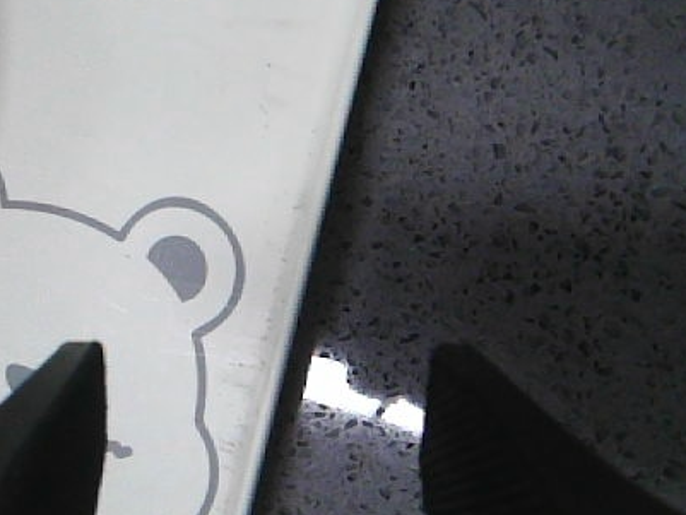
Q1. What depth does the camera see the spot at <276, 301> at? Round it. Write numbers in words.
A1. Twenty centimetres

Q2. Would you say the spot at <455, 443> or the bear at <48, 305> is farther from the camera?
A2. The bear at <48, 305>

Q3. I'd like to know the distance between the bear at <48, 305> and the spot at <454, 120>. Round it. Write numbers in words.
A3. Eleven centimetres

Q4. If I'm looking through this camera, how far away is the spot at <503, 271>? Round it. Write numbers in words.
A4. Nineteen centimetres

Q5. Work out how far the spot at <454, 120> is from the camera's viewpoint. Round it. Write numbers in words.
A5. Nineteen centimetres

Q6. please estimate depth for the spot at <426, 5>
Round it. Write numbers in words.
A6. Nineteen centimetres

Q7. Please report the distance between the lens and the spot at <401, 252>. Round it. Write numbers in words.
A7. Twenty centimetres

